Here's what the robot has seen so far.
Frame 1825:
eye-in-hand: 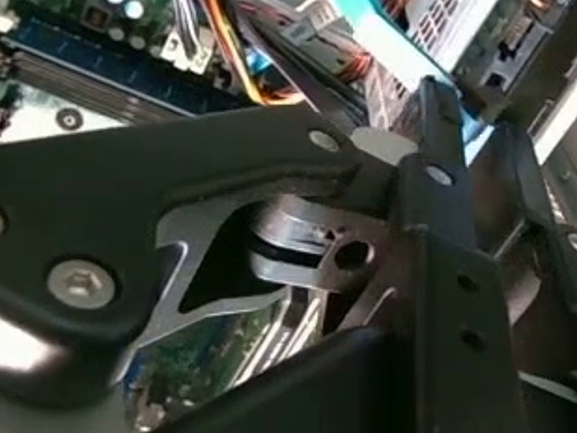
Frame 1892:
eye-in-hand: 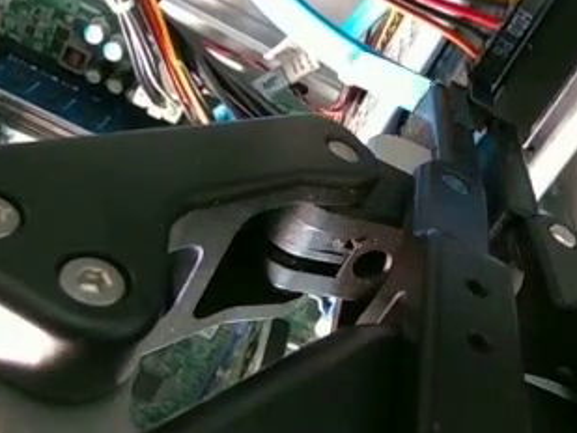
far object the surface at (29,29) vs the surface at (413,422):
surface at (29,29)
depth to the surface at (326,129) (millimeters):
115
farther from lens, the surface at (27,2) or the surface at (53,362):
surface at (27,2)
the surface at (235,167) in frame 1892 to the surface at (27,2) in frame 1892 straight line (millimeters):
253
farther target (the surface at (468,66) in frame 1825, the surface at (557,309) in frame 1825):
surface at (468,66) in frame 1825
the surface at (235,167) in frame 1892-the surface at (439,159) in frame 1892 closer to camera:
surface at (235,167) in frame 1892
